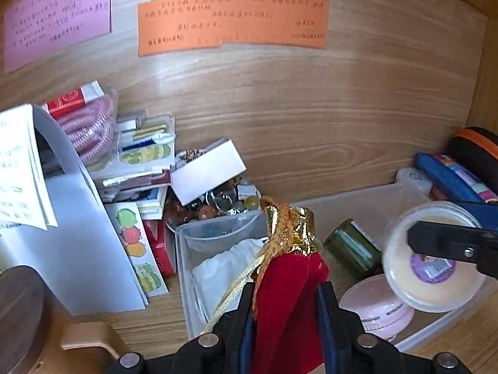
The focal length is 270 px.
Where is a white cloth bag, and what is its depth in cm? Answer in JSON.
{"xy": [225, 268], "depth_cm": 20.1}
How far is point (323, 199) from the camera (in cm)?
25.5
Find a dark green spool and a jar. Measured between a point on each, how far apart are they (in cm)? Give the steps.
Dark green spool: pixel (352, 247), depth ≈ 24.8 cm
Jar: pixel (432, 264), depth ≈ 14.4 cm
Difference across the image ≈ 2.7 cm
Depth difference = 24.8 - 14.4 = 10.4 cm
Distance = √(difference across the image² + depth difference²) = √(2.7² + 10.4²) = 10.7 cm
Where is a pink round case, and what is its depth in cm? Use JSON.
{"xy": [376, 311], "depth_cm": 18.0}
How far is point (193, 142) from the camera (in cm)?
28.3
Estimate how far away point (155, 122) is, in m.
0.229
